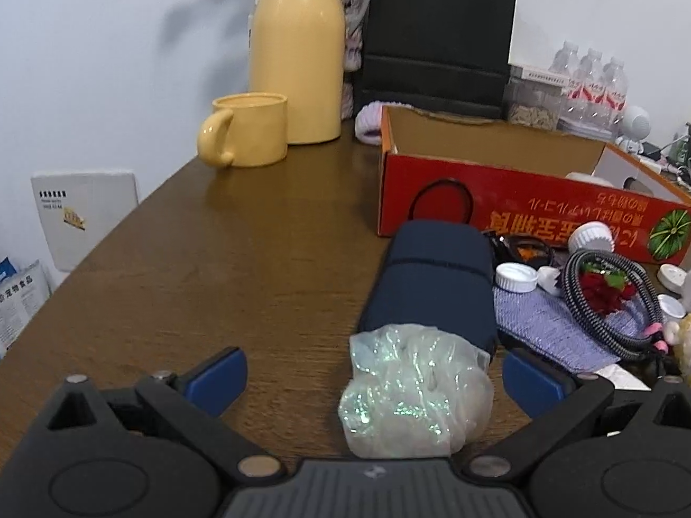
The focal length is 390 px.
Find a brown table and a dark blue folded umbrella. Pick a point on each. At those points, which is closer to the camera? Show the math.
Brown table: at (249, 247), depth ≈ 29.4 cm
Dark blue folded umbrella: at (433, 284), depth ≈ 21.7 cm
Comparison: 21.7 < 29.4
Closer: dark blue folded umbrella
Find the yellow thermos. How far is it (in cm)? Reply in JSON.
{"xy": [296, 46], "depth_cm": 45.6}
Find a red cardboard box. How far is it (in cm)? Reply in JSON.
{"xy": [481, 205], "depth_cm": 29.8}
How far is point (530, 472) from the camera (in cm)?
6.0
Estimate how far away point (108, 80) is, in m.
0.698
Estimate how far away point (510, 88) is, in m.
0.635
